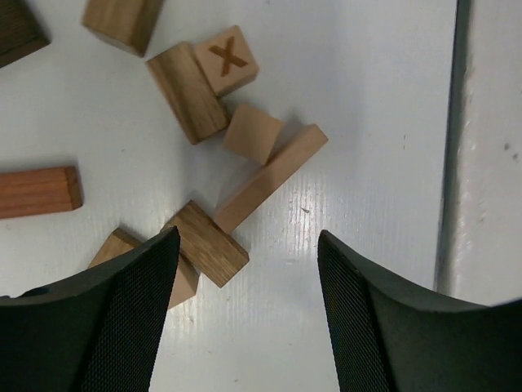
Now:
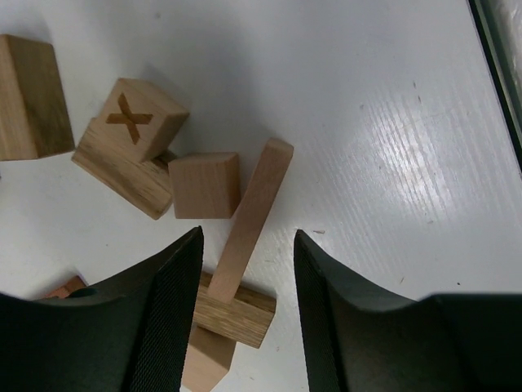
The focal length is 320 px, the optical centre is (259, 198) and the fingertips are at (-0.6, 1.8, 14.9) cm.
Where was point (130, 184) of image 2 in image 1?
[186, 107]
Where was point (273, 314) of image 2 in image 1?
[247, 262]
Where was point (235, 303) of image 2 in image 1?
[222, 240]
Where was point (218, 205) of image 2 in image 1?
[261, 152]
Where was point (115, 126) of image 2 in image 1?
[214, 56]
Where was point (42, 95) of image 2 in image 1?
[153, 2]
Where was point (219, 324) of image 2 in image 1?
[198, 255]
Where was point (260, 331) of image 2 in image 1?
[230, 273]
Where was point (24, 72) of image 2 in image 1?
out of view
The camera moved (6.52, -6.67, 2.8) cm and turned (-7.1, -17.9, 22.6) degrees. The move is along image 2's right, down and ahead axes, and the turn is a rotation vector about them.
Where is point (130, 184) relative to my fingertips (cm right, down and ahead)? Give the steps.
In image 1: (186, 107)
Lens distortion: small
Without the rotation = (186, 107) rotated by (7.1, 17.9, -22.6) degrees = (247, 84)
Parallax in x = 247 - 130 = 117 px
Pixels from centre = 247 - 259 = -12 px
Depth = (focal length * move right - pixels from centre * move ahead) / parallax = (320 * 6.52 - (-12) * 2.8) / 117 = (2086.4 - (-33.6)) / 117 = 2120 / 117 = 18.1 cm
Right of the camera = (x - centre x) * depth / focal length = (130 - 259) * 18.1 / 320 = -7.3 cm
Down from the camera = (y - centre y) * depth / focal length = (184 - 198) * 18.1 / 320 = -0.8 cm
From the fingertips = (right, down, depth) - fingertips = (-7.3, -0.8, 18.1) - (-0.6, 1.8, 14.9) = (-6.7, -2.6, 3.2) cm
Between the fingers? no
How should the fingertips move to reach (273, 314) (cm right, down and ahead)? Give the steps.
In image 1: (247, 262)
Lens distortion: small
Without the rotation = (247, 262) rotated by (7.1, 17.9, -22.6) degrees = (365, 204)
Parallax in y = 204 - 314 = -110 px
Pixels from centre = 204 - 198 = 6 px
Depth = (focal length * move down - pixels from centre * move ahead) / parallax = (320 * (-6.67) - 6 * 2.8) / (-110) = (-2134.4 - 16.8) / (-110) = -2151.2 / (-110) = 19.6 cm
Right of the camera = (x - centre x) * depth / focal length = (273 - 259) * 19.6 / 320 = 0.9 cm
Down from the camera = (y - centre y) * depth / focal length = (314 - 198) * 19.6 / 320 = 7.1 cm
From the fingertips = (right, down, depth) - fingertips = (0.9, 7.1, 19.6) - (-0.6, 1.8, 14.9) = (1.5, 5.3, 4.7) cm
Between the fingers? no
